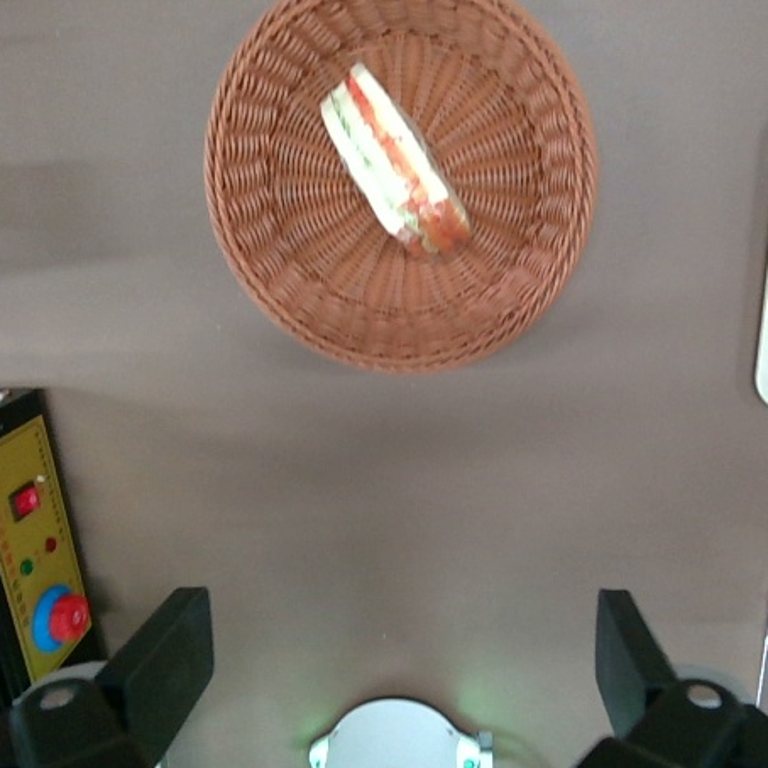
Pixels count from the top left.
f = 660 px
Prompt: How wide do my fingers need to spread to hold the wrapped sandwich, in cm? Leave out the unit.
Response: 5.5

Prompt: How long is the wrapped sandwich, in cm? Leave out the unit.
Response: 14.4

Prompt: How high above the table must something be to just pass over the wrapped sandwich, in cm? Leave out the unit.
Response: 7.9

